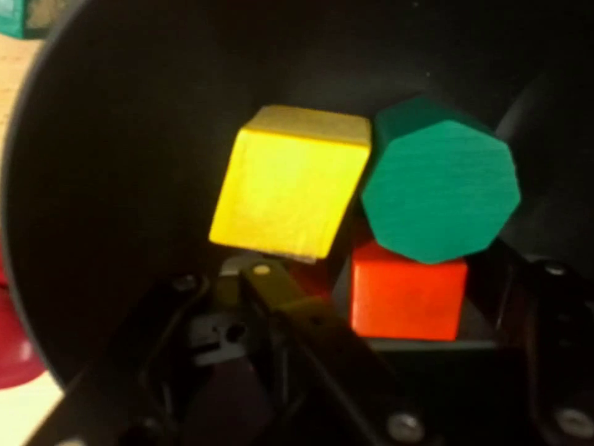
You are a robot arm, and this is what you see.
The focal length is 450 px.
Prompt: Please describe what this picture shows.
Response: A robotic gripper is positioned over a dark, round container holding several brightly coloured blocks, with a few other objects partly visible on a light surface outside it.

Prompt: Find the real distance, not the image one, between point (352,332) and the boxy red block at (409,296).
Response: Straight line: 52 millimeters.

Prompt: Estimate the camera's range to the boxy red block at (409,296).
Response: Roughly 136 millimeters.

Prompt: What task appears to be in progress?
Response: Picking up or placing blocks.

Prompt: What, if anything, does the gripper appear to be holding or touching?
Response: The gripper appears to have a red block between its fingers.

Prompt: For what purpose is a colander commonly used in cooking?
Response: A colander is commonly used to drain liquid from foods such as pasta or vegetables.

